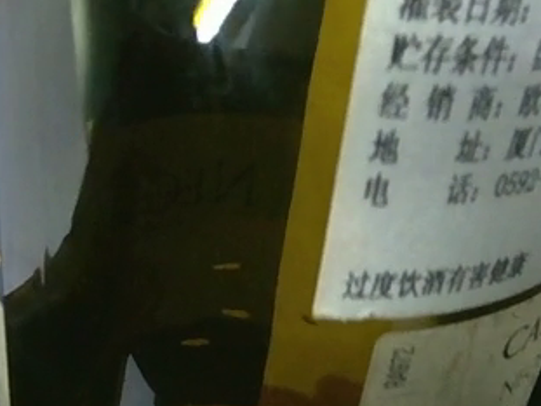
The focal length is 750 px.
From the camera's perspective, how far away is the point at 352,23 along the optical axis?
0.062m

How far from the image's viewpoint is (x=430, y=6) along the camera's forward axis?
0.203 ft

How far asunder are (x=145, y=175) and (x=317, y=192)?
16 millimetres

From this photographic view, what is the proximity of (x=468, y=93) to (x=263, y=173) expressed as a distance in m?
0.019

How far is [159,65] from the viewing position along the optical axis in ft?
0.213

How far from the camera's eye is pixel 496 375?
8.4 cm

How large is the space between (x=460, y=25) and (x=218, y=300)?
3.4 centimetres

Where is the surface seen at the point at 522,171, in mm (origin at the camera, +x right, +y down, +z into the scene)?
(24, -3, 71)

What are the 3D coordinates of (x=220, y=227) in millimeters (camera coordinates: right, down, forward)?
(-5, 2, 70)

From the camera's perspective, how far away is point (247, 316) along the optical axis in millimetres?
73

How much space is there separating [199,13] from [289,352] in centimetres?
3.4

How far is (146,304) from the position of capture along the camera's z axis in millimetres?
74

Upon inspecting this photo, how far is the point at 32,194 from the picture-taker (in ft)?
0.245

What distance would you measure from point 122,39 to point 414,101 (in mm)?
26

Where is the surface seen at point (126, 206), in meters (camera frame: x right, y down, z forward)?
(-0.014, 0.000, 0.070)

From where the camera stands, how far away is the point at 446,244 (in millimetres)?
72

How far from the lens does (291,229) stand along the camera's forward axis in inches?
2.75
